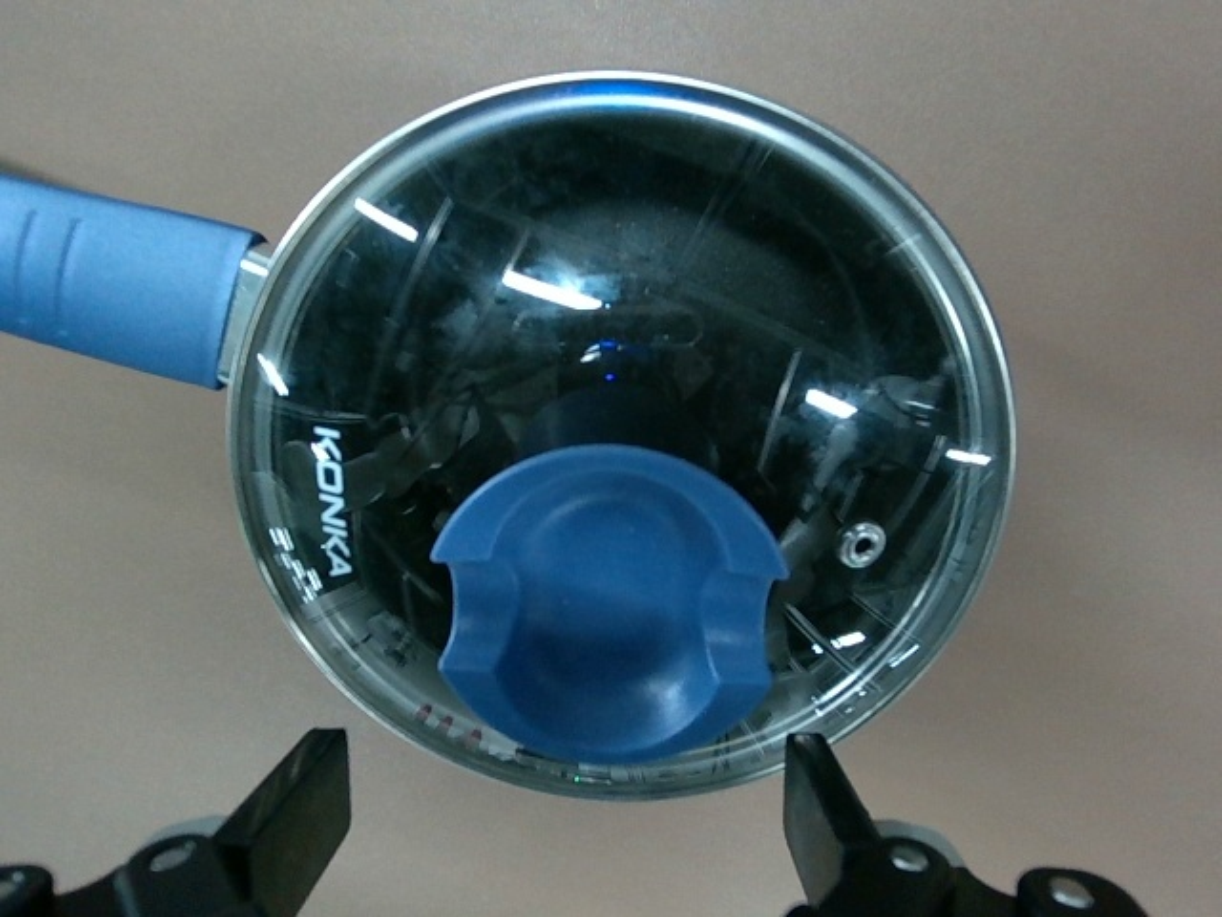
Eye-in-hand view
**Question:** Relative position in the image: is the blue knob right or left of the handle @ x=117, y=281?
**Answer:** right

**Question:** Is the blue knob narrower than 5 inches or not? (yes/no)
**Answer:** Yes

**Question:** The blue knob doesn't move. Which direction in the frame, up or down, does the handle have to travel to reach it?
**Answer:** down

